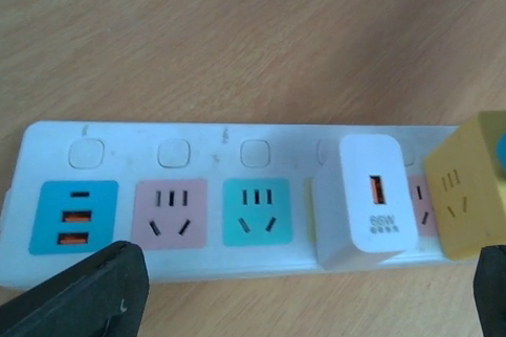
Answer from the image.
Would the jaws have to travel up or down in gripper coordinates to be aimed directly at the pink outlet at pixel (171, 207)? Down
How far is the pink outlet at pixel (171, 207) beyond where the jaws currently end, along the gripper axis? 86 millimeters
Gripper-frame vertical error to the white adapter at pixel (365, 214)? 32 millimeters down
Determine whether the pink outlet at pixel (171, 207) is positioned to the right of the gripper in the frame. No
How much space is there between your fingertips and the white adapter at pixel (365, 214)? 70 millimeters
